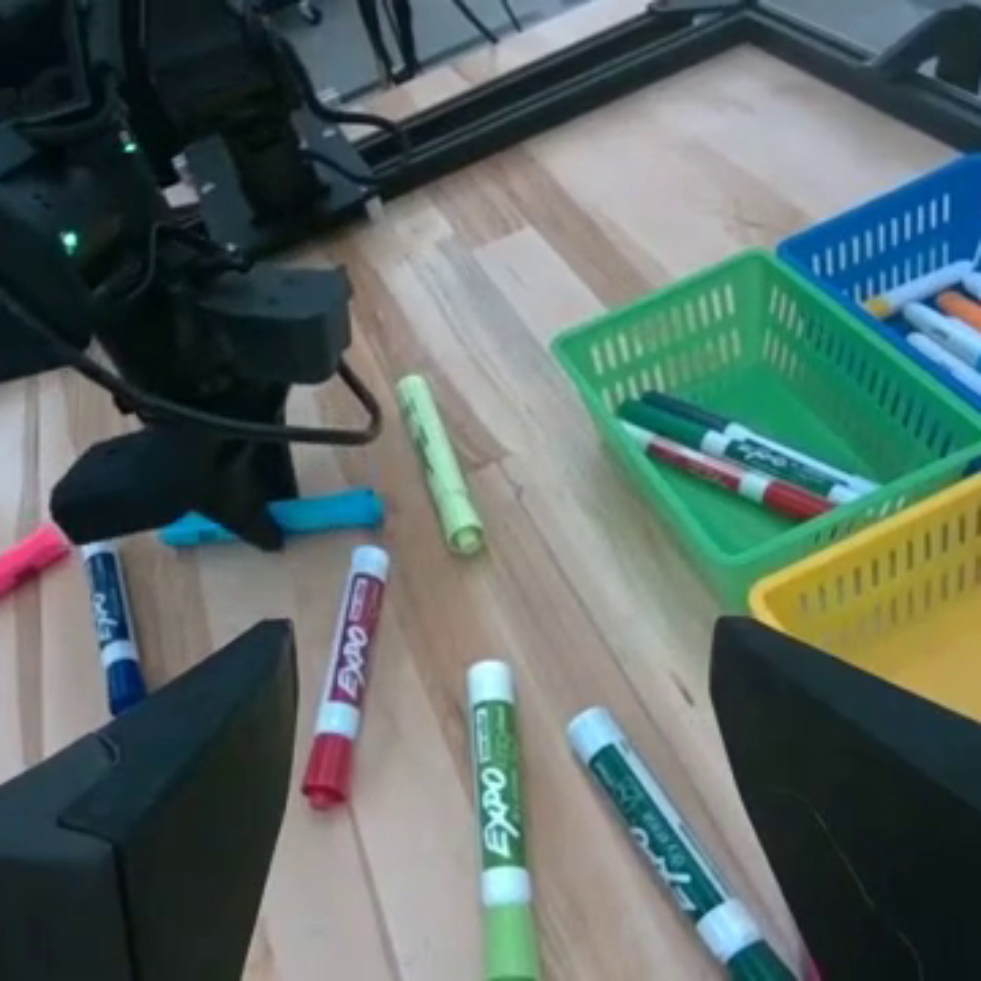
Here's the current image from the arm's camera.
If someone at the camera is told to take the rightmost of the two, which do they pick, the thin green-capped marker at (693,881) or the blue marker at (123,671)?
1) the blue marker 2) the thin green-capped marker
2
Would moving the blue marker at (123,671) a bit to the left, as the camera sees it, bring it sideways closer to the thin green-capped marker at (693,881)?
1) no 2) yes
1
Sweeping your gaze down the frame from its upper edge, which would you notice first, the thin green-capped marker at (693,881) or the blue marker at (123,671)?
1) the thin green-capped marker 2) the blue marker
2
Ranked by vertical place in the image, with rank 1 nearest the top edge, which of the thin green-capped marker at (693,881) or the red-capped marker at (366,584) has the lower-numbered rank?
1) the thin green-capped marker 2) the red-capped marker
2
